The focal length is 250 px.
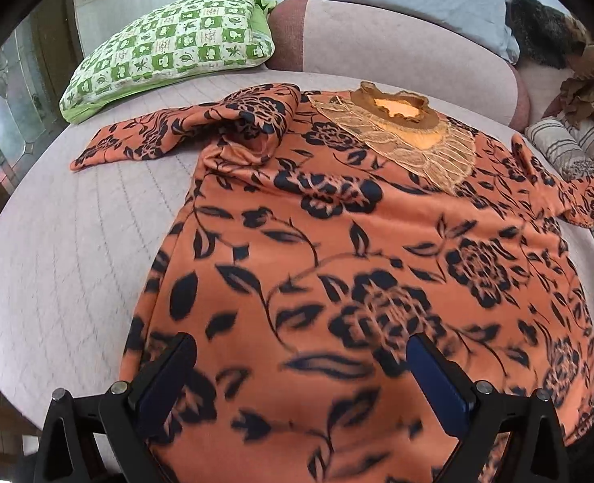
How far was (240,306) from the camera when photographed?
0.14 meters

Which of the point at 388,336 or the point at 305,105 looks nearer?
the point at 388,336

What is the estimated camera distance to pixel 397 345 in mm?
127

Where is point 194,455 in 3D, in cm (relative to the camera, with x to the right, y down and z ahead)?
(-5.7, 11.5, 8.8)

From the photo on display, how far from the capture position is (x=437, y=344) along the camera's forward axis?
0.407 feet

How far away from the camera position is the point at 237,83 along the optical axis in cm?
40.2

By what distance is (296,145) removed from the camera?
0.830 feet

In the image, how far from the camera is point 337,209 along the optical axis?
0.20 metres

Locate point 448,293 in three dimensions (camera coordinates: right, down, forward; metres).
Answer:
(0.109, 0.036, 0.151)

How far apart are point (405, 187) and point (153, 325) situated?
208 mm

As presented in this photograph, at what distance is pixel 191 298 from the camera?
142mm

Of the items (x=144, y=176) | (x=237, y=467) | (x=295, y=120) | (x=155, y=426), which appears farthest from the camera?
(x=295, y=120)

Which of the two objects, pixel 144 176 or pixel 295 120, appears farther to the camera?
pixel 295 120

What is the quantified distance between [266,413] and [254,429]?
0.46 inches

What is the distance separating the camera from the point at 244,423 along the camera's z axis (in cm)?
10.2

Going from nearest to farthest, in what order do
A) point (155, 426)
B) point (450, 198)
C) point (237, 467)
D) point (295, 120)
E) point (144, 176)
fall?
1. point (155, 426)
2. point (237, 467)
3. point (450, 198)
4. point (144, 176)
5. point (295, 120)

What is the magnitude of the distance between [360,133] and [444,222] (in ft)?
0.51

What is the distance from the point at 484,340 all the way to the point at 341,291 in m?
0.11

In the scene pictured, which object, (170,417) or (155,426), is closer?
(155,426)

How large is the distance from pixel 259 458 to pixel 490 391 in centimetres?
11.3

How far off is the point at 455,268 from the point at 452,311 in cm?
4.1

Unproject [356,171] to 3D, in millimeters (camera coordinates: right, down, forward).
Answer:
(58, -70, 234)

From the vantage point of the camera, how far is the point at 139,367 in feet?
0.37
